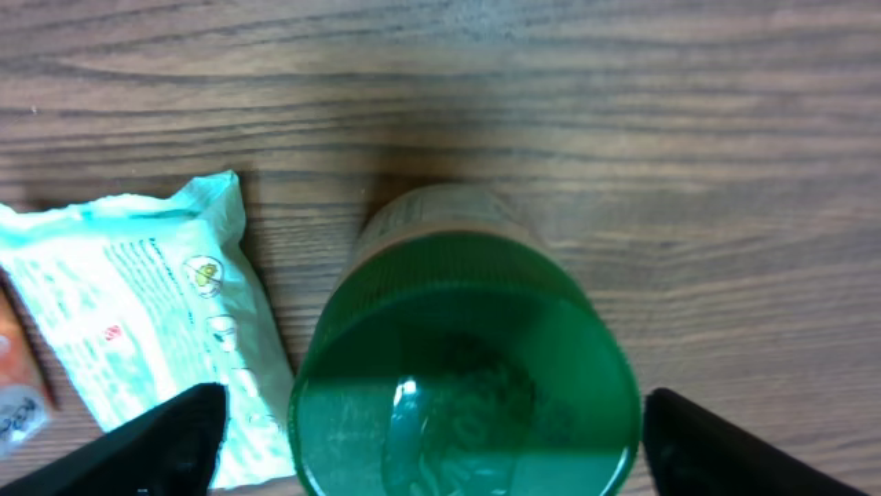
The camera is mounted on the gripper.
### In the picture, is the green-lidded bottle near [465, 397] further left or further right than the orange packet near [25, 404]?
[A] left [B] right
B

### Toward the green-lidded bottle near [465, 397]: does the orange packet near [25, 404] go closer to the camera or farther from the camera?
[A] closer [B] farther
A

